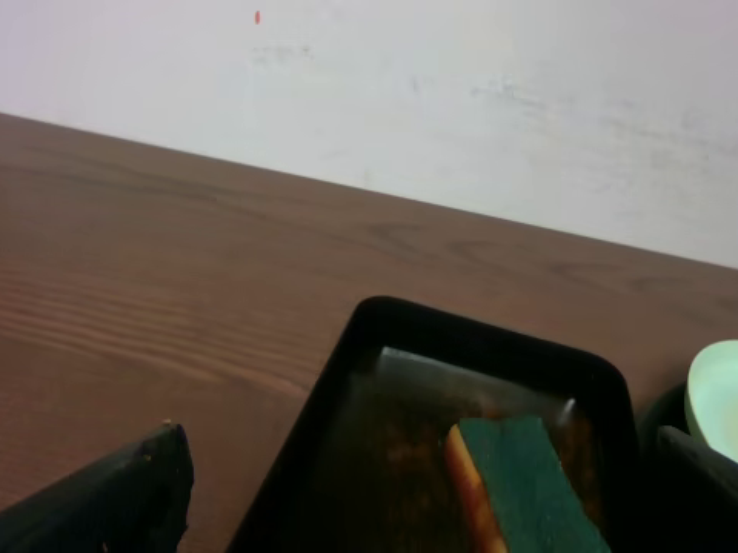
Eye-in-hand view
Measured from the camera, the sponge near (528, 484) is 24.6 cm away.
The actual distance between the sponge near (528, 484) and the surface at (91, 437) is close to 23.0 cm.
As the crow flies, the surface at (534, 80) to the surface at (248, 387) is 41.1 cm.
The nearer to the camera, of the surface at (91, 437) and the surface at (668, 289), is the surface at (91, 437).
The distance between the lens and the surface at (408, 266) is 47.2 cm.
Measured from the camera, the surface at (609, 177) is 54.6 cm away.
